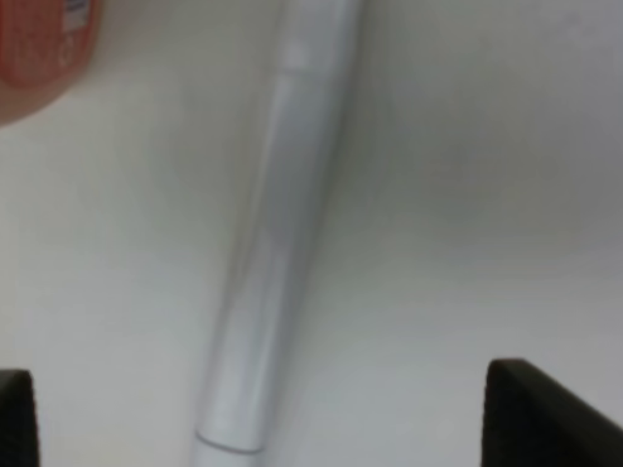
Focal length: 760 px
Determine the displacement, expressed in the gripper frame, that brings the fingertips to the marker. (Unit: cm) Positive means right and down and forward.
(+0.8, -1.5, +5.5)
